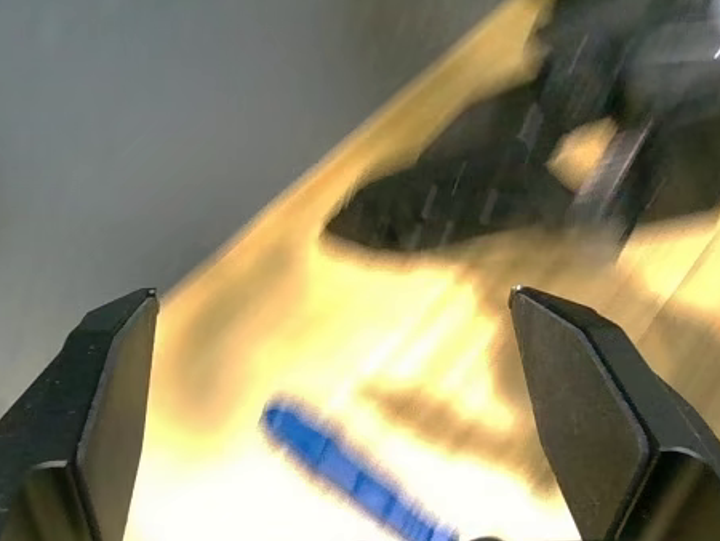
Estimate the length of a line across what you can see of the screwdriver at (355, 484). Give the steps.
Real size ≈ 1.6 cm
Endpoints: (345, 496), (372, 465)
Size in the image = √((372 - 345)² + (496 - 465)²) = 41 px
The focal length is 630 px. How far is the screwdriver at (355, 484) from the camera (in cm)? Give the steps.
Distance from the camera = focal length · real size / size in the image = 630 · 1.6 / 41 = 24.6 cm
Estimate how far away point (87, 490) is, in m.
0.083
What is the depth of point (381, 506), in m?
0.232
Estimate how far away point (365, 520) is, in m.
0.231
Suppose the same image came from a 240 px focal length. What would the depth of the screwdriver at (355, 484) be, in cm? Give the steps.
Distance from the camera = focal length · real size / size in the image = 240 · 1.6 / 41 = 9.4 cm
